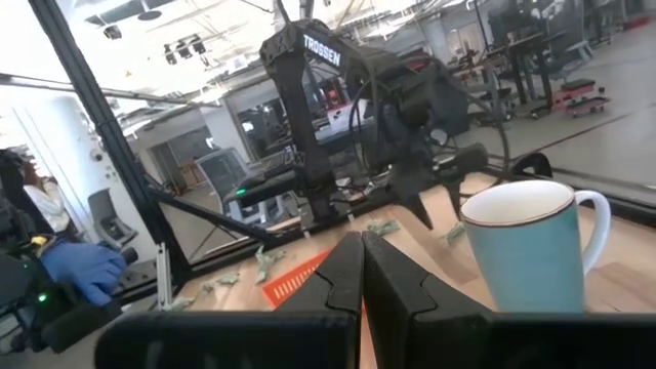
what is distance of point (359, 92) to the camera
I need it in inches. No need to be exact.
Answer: It's about 19 inches away.
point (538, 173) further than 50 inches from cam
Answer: nope
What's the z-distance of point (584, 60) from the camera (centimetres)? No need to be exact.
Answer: The camera is 338 centimetres from point (584, 60).
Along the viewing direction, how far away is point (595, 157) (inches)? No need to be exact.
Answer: Its depth is about 102 inches.
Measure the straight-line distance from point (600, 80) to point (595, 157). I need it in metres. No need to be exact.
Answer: I'd say 1.35 metres.
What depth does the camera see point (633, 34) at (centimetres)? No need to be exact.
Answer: I'd say 317 centimetres.
